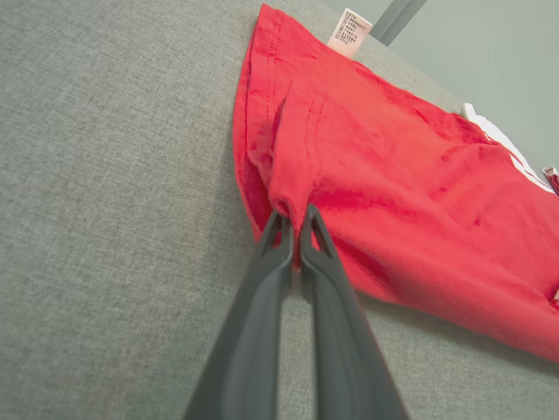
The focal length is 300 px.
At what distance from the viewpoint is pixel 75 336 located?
3.89 inches

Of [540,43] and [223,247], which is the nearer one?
[223,247]

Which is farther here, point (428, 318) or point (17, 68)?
point (428, 318)

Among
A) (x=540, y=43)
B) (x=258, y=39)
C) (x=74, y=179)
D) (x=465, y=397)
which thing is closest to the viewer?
(x=74, y=179)

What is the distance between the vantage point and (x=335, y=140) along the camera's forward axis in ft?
0.575

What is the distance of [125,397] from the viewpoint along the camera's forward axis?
0.100 metres

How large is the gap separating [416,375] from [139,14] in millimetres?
248

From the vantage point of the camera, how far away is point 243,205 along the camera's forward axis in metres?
0.141

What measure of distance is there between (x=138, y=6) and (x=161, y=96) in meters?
0.069

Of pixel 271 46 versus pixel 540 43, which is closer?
pixel 271 46

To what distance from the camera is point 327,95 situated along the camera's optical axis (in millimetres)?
195

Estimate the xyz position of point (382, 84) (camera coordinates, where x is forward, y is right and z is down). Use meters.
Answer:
(0.244, 0.088, -0.107)

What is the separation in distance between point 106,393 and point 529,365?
0.248 m

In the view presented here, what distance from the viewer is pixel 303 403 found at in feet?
0.408

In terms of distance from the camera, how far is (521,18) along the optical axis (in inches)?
22.77

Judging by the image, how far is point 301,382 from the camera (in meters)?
0.127

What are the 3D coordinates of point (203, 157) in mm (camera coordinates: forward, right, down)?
(142, -36, -26)

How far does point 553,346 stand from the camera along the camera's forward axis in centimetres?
18.0

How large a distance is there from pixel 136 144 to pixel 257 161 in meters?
0.054

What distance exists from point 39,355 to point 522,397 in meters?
0.254

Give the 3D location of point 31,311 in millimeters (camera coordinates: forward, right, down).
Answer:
(96, -80, 33)

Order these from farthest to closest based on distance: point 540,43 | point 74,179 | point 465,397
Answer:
1. point 540,43
2. point 465,397
3. point 74,179

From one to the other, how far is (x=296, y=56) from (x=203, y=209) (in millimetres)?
141
